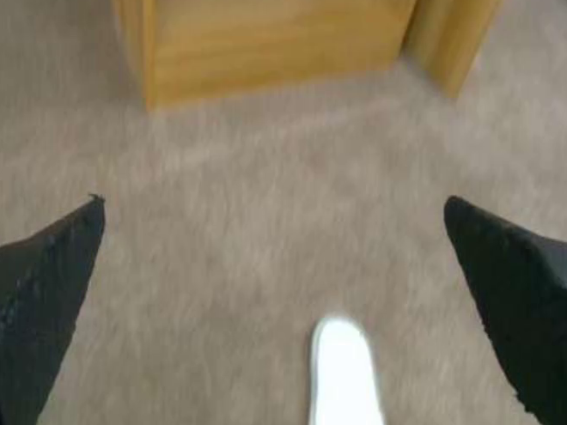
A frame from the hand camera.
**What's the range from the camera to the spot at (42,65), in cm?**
76.3 cm

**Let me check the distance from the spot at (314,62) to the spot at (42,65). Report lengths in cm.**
54.1 cm

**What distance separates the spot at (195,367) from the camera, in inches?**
21.4 in

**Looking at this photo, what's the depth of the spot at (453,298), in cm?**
68.6 cm

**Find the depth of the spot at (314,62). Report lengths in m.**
0.879 m

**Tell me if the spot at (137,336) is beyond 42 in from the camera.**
Nope

